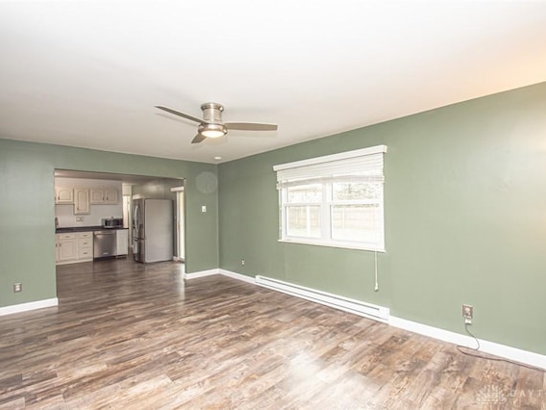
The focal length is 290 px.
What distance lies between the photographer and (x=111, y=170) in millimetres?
5017

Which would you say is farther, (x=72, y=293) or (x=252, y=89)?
(x=72, y=293)

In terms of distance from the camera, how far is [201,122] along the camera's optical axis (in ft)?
8.60

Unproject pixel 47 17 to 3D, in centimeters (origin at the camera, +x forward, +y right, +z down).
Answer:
(157, -121, -100)

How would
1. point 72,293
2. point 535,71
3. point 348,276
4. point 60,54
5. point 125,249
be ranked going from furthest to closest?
point 125,249
point 72,293
point 348,276
point 535,71
point 60,54

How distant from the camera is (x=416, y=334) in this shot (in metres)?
3.22

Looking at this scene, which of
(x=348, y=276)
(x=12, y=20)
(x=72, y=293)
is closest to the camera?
(x=12, y=20)

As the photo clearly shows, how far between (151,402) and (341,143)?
352 centimetres

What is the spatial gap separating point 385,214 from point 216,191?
3.89 meters

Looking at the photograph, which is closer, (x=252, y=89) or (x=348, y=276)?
(x=252, y=89)

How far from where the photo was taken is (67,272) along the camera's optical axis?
21.6 feet

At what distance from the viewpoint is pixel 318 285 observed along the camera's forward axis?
4384 mm

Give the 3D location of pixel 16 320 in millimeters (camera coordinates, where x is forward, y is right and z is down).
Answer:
(3807, -3326, 1505)

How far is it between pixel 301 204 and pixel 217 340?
7.91 feet

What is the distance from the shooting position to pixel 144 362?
2697 millimetres

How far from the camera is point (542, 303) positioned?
252 centimetres

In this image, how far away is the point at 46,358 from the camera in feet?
9.19

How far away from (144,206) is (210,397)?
649 cm

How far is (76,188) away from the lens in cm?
828

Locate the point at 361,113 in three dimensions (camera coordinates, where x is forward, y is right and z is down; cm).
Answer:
(324, 99, -103)

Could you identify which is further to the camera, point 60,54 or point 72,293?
point 72,293

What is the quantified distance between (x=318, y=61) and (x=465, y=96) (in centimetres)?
171

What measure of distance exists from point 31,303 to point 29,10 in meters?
4.31
